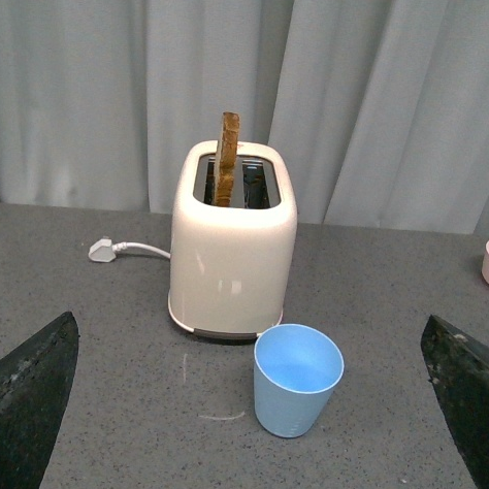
How far is the toaster at (231, 252) from where the fingertips are?
0.303 m
